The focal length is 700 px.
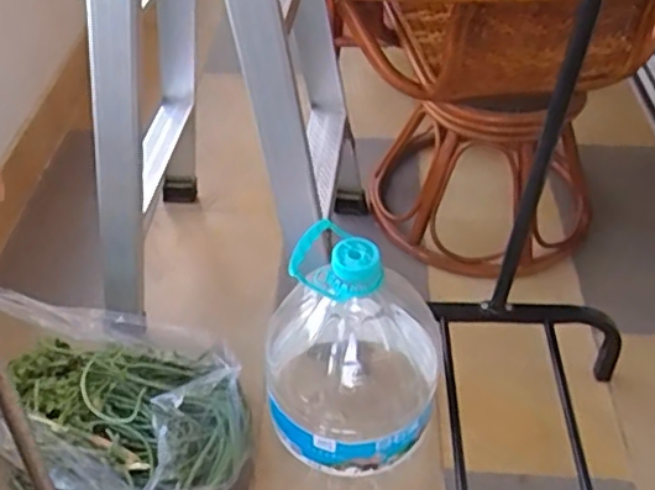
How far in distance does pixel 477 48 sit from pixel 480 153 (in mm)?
403

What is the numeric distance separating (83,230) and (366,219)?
73.2 cm

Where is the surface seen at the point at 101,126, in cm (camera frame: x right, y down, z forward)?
(-32.6, -17.1, 100.9)

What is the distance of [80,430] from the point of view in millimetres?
1038

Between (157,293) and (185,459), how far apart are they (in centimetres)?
48.1

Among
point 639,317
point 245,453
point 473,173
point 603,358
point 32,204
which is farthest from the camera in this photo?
point 32,204

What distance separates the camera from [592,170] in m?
1.686

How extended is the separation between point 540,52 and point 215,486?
0.820 m

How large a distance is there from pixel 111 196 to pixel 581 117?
1171mm

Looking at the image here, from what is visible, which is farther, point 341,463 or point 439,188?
point 439,188

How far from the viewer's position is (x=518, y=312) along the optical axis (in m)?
1.141

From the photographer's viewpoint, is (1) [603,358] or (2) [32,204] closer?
(1) [603,358]

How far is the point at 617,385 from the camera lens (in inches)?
48.15

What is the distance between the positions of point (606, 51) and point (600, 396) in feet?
1.875

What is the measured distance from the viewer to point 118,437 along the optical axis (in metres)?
1.032

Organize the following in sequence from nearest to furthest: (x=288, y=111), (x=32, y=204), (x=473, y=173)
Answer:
(x=288, y=111) → (x=473, y=173) → (x=32, y=204)

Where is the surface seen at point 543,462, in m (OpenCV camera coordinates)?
(0.336, 0.339, 1.111)

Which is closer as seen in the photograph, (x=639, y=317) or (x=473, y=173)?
(x=639, y=317)

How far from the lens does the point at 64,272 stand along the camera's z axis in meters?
1.723

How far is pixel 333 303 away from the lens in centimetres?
88.3

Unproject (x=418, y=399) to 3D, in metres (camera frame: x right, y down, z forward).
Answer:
(0.125, 0.213, 0.977)

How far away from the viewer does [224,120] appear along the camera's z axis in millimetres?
1846

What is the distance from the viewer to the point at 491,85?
46.48 inches
